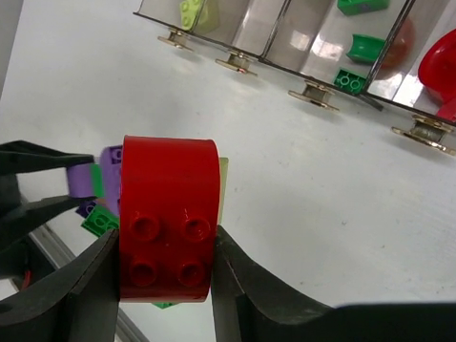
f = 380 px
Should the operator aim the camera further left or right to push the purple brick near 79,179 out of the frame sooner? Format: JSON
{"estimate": "right"}
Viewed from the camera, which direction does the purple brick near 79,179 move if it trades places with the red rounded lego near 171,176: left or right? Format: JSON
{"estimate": "right"}
